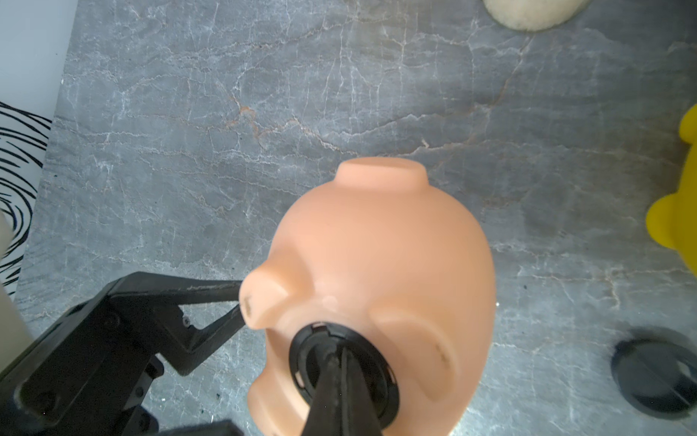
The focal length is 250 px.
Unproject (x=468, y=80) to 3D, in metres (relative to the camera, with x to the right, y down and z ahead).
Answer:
(0.077, -0.083, 0.167)

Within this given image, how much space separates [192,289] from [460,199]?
0.554 feet

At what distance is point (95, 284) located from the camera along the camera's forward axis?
0.875 feet

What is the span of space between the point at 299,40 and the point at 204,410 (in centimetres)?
31.0

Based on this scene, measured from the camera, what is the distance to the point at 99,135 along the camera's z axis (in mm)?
265

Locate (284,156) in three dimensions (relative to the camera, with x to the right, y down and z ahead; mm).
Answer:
(-52, -46, 204)

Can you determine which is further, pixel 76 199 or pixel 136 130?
pixel 76 199

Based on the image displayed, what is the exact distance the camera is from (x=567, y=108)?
6.03 inches

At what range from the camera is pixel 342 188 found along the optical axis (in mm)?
102

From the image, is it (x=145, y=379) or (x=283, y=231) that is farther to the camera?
(x=145, y=379)

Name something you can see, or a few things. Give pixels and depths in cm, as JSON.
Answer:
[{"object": "black plug", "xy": [303, 360], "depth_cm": 9.6}]

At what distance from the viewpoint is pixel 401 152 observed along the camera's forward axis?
0.586 ft

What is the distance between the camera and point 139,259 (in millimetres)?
249

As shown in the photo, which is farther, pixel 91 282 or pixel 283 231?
pixel 91 282

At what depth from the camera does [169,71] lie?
0.779 feet

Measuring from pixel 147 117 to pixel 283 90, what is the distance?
0.503 ft

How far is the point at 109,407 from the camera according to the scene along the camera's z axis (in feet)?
0.39

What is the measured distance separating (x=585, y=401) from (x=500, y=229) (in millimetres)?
102
